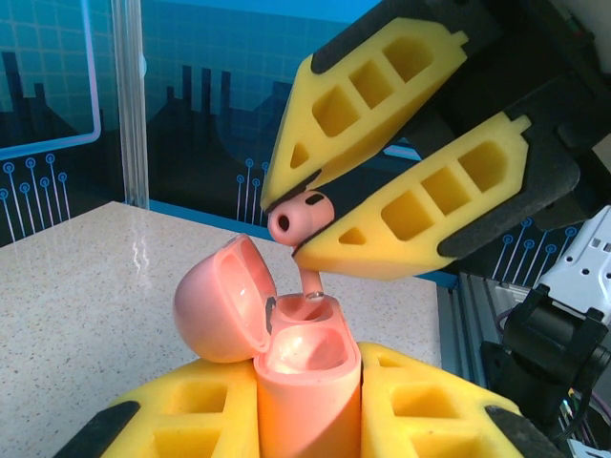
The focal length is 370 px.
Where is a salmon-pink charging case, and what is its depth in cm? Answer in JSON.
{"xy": [223, 293], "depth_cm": 6.3}
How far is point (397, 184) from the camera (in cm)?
9.3
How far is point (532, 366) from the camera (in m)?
0.39
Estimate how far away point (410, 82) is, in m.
0.09
